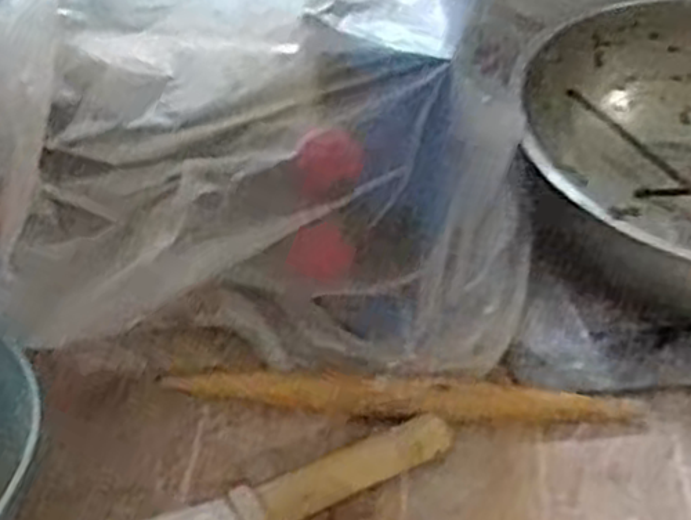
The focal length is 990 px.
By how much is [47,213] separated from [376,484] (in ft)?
0.832

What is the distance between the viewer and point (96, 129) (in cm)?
53.5

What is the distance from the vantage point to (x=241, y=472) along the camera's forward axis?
0.638 meters

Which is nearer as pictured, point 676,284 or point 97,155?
point 97,155

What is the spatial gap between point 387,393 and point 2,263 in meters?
0.254

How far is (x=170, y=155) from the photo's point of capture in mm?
546

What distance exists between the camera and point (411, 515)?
613mm

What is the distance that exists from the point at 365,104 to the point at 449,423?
0.228 metres

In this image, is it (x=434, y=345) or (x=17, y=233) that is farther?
(x=434, y=345)

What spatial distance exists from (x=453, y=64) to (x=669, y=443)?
0.958 feet

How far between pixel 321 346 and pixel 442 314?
82 mm

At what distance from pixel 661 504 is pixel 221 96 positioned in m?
0.352

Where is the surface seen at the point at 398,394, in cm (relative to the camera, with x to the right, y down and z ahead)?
(3.1, 8.3, 65.0)

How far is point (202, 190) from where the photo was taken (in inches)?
21.02

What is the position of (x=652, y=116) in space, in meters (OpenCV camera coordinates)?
(0.251, -0.121, 0.860)

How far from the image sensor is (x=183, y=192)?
53.8 cm

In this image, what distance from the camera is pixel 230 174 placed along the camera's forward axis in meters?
0.529

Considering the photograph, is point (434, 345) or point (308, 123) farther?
point (434, 345)

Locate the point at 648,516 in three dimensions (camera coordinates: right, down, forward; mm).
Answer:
(171, 145, 630)

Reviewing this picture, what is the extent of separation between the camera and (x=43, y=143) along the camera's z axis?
550 millimetres

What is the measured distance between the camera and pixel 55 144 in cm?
55.1
